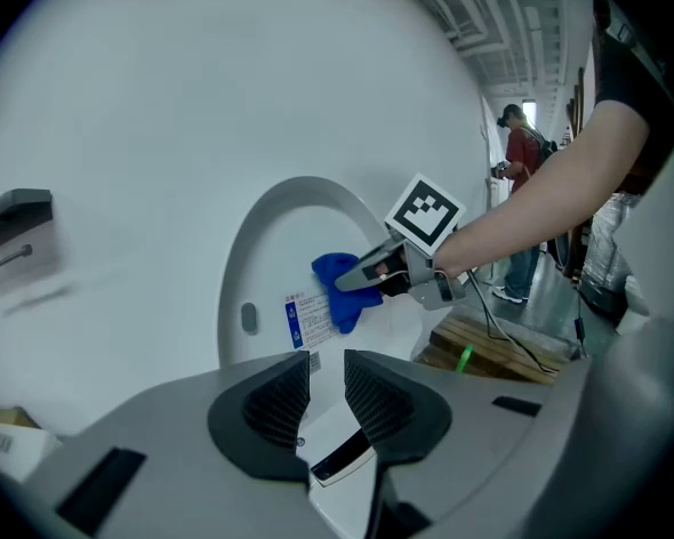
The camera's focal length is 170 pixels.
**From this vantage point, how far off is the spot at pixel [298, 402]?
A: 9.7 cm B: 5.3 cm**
A: 9.7 cm

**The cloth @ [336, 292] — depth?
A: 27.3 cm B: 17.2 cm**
A: 27.3 cm

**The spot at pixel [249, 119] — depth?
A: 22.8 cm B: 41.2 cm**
A: 22.8 cm

